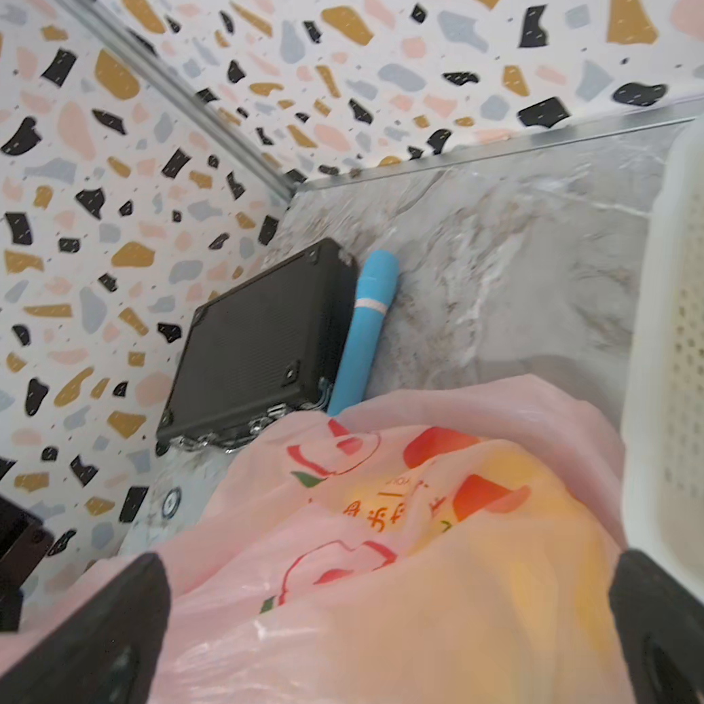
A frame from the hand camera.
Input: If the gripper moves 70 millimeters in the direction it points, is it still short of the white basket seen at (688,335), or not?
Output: Yes.
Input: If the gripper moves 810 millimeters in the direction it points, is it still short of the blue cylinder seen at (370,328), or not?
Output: No.
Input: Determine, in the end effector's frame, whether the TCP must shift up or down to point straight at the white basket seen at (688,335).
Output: Down.
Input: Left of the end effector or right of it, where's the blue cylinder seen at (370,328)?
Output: Left.
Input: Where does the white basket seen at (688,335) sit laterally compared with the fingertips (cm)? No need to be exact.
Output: Right by 16 centimeters.
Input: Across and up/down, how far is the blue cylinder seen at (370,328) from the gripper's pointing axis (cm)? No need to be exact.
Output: Left by 3 centimeters; down by 15 centimeters.
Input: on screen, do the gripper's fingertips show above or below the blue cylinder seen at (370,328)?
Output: Below.
